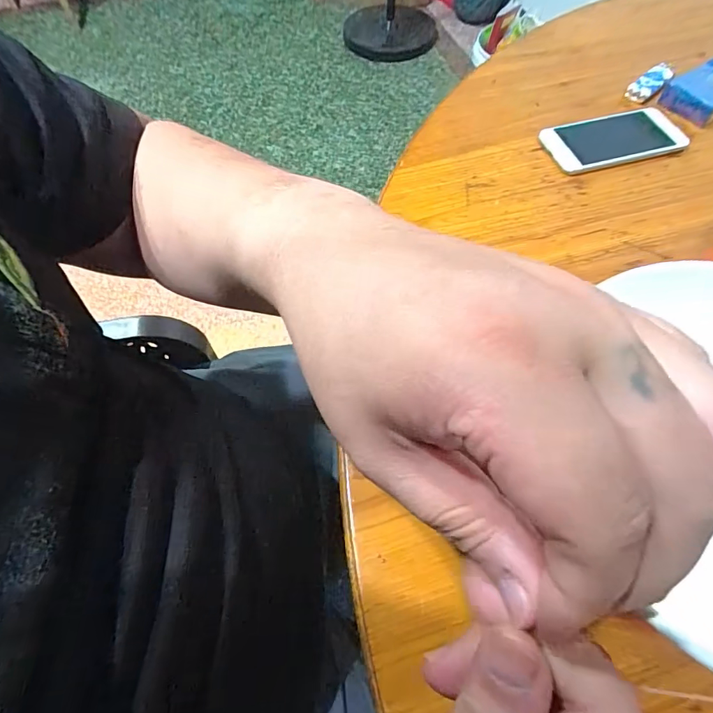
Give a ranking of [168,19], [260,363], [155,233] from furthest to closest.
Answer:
[168,19] → [260,363] → [155,233]

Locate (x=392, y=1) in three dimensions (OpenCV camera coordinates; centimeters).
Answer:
(17.4, -171.4, 210.7)

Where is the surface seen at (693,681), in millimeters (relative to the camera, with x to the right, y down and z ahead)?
(176, 170, 228)

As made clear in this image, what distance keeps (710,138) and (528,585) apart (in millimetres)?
517

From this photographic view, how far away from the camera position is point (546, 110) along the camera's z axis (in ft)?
1.564

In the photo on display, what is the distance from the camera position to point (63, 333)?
0.205 metres

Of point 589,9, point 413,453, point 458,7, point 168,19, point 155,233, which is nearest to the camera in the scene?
point 413,453

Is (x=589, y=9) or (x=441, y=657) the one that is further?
(x=589, y=9)

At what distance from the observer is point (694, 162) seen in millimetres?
417

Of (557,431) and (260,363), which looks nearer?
(557,431)

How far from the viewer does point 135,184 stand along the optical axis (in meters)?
0.271

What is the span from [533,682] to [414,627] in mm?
146

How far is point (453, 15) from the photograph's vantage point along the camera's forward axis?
1957mm

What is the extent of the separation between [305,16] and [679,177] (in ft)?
7.380

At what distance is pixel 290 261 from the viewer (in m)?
0.153

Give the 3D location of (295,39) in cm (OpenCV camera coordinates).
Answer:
(-28.4, -147.6, 203.4)

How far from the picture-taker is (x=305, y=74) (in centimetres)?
188.5

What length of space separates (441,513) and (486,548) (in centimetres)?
1.5

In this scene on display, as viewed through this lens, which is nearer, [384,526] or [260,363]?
[384,526]

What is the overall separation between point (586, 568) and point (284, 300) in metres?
0.115

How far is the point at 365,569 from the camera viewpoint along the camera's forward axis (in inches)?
10.26

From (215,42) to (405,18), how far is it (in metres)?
0.868

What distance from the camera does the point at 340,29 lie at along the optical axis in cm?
194.8
